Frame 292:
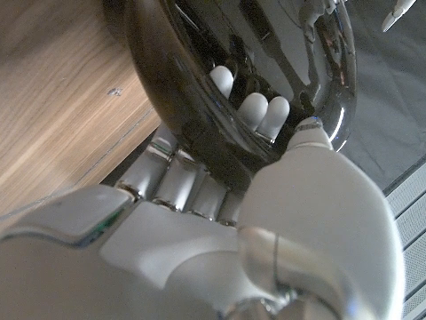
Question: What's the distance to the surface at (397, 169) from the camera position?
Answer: 0.831 metres

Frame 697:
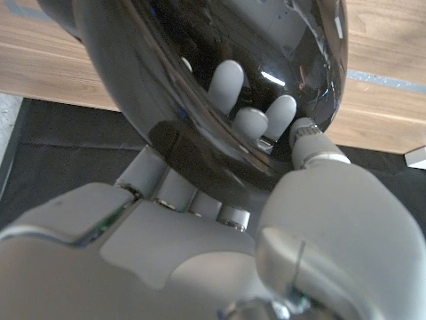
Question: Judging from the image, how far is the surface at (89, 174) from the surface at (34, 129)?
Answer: 0.202 metres

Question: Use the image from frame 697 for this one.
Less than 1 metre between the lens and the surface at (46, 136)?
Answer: Yes

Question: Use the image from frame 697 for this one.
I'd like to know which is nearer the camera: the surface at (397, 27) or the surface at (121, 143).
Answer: The surface at (397, 27)

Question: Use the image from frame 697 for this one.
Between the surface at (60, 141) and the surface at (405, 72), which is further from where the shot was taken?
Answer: The surface at (60, 141)

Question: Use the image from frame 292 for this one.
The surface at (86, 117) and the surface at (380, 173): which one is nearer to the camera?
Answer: The surface at (86, 117)

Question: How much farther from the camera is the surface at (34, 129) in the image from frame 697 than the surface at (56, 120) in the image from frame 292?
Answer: 0.353 metres

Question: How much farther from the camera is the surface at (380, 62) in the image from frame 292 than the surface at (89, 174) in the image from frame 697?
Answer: 0.206 metres

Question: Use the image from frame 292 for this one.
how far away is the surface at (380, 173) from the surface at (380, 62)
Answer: 0.421 metres

